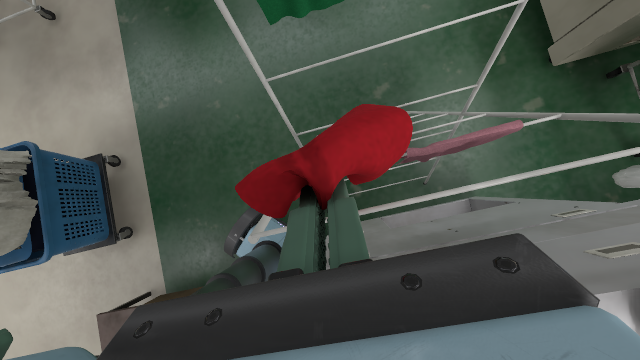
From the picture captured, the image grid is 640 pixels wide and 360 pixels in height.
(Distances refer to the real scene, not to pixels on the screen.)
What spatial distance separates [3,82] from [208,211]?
2238 millimetres

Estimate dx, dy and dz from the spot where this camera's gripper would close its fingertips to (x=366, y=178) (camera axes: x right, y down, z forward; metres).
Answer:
(0.027, -0.009, 0.002)

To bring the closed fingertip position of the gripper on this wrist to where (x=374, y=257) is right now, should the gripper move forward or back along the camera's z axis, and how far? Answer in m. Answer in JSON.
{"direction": "forward", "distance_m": 0.525}

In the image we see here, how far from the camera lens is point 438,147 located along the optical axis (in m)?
0.512

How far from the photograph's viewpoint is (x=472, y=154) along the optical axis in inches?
58.52

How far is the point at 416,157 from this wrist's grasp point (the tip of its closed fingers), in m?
0.480

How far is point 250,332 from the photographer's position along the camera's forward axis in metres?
0.054

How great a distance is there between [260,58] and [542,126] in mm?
1896

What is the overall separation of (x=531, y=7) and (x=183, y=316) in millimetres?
2259

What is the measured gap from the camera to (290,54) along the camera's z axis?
1689 millimetres

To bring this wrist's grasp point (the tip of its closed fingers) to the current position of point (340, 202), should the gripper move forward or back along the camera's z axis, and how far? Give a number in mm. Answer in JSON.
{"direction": "back", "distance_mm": 36}

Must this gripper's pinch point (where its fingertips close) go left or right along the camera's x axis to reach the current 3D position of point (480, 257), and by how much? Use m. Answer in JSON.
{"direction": "right", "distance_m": 0.034}

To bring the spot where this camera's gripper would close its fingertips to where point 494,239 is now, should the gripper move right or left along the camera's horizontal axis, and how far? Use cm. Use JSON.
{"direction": "right", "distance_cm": 4.0}

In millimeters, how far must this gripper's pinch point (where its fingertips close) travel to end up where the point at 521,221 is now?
795

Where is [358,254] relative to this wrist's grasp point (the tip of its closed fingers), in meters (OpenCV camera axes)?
(0.010, 0.018, -0.069)

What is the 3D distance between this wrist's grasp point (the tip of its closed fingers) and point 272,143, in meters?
1.584

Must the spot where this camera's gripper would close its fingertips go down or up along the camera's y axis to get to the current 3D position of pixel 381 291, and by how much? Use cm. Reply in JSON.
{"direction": "down", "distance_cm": 1.8}

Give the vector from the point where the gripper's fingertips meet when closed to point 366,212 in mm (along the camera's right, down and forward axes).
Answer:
(56, 33, 148)

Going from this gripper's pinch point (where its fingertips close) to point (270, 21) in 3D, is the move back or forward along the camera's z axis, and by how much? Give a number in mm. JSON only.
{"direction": "forward", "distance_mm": 338}

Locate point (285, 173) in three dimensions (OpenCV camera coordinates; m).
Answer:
(-0.017, -0.003, 0.117)
